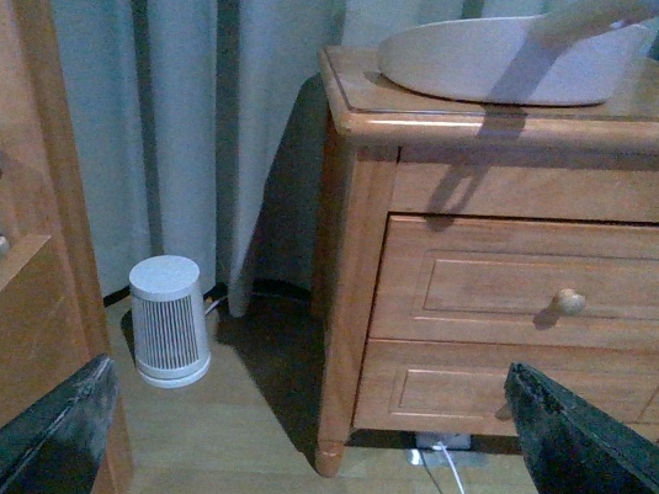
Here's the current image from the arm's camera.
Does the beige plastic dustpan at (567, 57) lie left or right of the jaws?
The beige plastic dustpan at (567, 57)? right.

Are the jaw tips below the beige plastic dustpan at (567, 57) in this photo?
Yes.

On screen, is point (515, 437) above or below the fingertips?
In the image, point (515, 437) is below the fingertips.

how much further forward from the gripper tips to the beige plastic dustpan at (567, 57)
13.8 inches forward.

